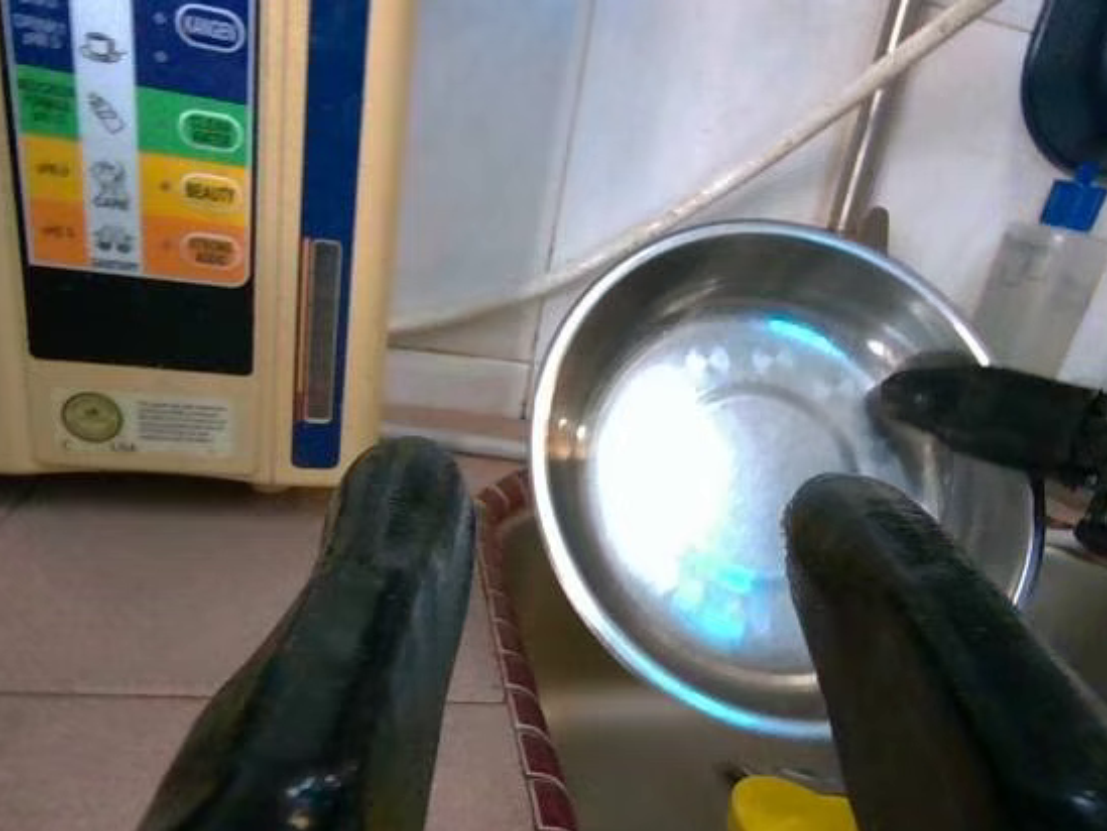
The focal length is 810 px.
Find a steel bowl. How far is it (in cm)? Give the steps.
Pixel: (708, 374)
Opposite edges: (577, 609), (965, 326)
Span in pixels = sqrt((965 - 577)^2 + (609 - 326)^2) = 480 px
Actual span ≈ 15.9 cm
Distance from the camera = focal length * actual span / span in pixels = 810 * 15.9 / 480 = 26.8 cm
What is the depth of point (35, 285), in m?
0.26
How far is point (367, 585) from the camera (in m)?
0.07
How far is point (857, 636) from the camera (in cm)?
8.2
